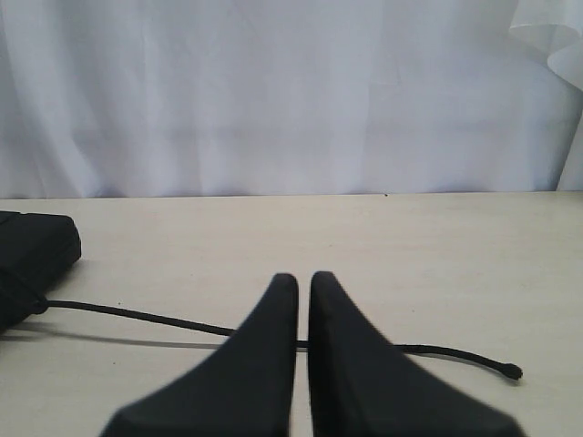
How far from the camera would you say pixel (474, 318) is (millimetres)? Around 452 millimetres.
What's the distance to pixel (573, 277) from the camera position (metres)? I'd estimate 0.513 metres.
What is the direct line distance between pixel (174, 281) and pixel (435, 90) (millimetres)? Around 455 millimetres.
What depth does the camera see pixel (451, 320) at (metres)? About 0.448 metres from the camera.
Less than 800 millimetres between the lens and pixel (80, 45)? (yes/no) yes
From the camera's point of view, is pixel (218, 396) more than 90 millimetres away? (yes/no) no
